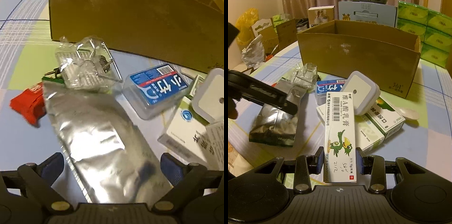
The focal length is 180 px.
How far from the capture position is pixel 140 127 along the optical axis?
23.2 cm

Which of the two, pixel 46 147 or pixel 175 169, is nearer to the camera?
pixel 175 169

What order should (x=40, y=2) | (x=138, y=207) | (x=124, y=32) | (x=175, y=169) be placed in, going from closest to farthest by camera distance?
(x=138, y=207)
(x=175, y=169)
(x=124, y=32)
(x=40, y=2)

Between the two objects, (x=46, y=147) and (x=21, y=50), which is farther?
(x=21, y=50)

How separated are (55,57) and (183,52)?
21.5 cm

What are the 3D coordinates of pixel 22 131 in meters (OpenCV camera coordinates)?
(-0.111, 0.024, 0.199)

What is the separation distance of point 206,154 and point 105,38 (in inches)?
8.93

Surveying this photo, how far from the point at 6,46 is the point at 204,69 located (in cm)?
37.1

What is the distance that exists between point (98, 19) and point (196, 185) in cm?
24.4

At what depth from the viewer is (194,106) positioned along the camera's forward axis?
0.674 ft

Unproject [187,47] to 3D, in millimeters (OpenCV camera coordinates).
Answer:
(127, -109, 267)

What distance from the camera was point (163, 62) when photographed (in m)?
0.307

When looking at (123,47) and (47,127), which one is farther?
(123,47)

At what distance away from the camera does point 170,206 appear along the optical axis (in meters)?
0.060

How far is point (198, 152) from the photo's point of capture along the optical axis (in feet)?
0.639

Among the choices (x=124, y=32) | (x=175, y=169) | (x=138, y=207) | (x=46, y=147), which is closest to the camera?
(x=138, y=207)

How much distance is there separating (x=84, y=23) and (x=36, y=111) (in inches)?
5.80

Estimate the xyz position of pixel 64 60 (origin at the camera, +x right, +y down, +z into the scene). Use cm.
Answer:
(-5.9, -6.4, 21.0)

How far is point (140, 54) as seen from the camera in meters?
0.297

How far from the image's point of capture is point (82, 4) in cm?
21.0

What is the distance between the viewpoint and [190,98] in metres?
0.231

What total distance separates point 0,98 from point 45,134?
8.7 cm

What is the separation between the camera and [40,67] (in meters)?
0.247
